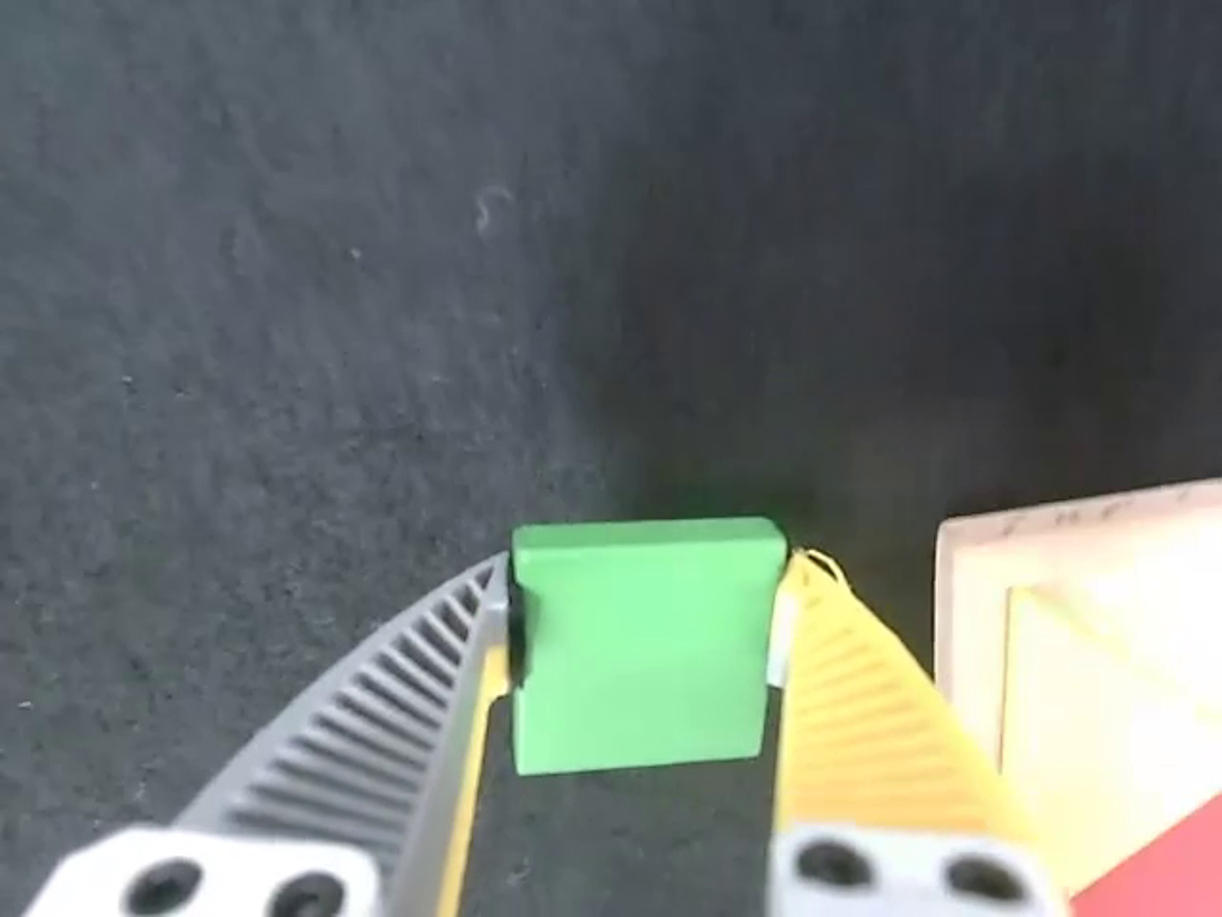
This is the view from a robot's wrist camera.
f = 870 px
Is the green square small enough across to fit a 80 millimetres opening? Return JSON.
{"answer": true}

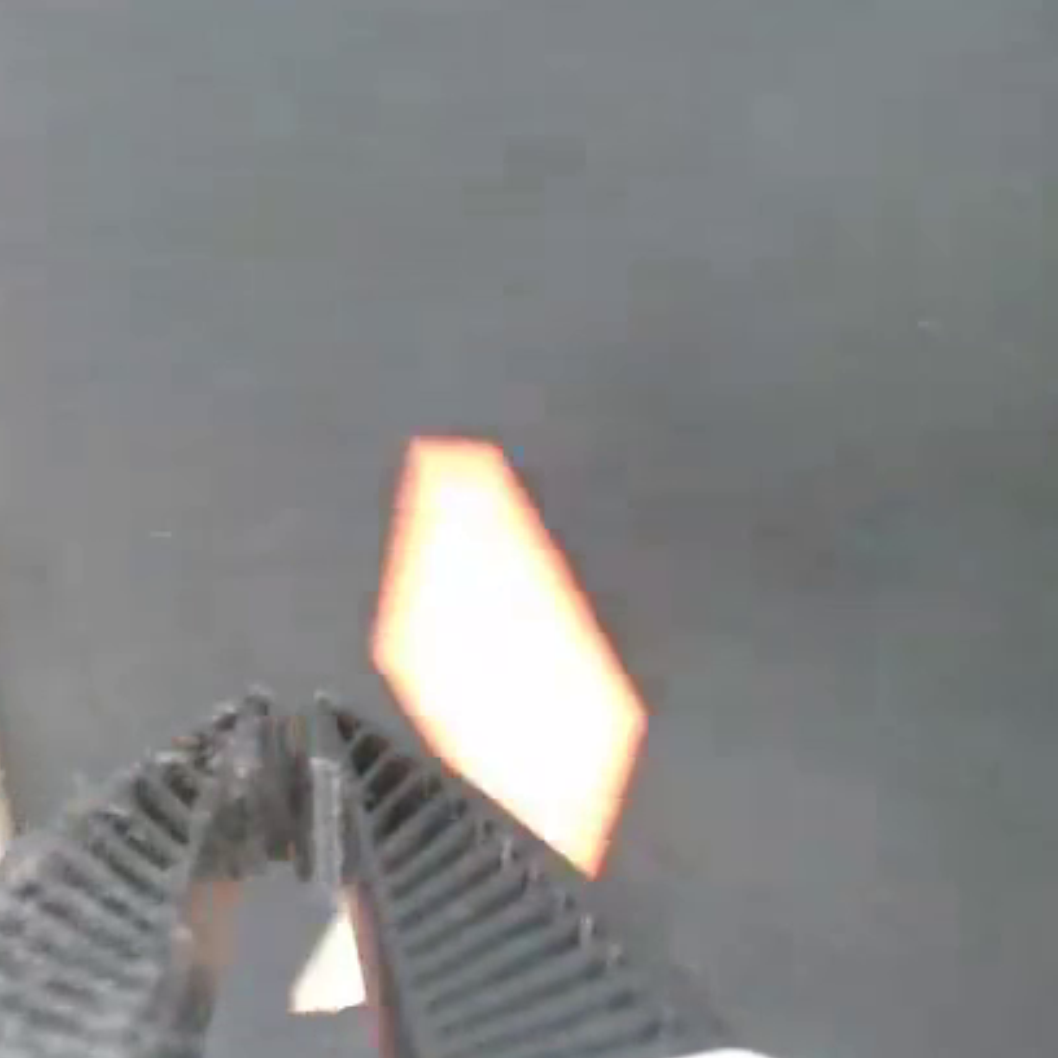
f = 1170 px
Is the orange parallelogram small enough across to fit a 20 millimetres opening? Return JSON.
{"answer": false}

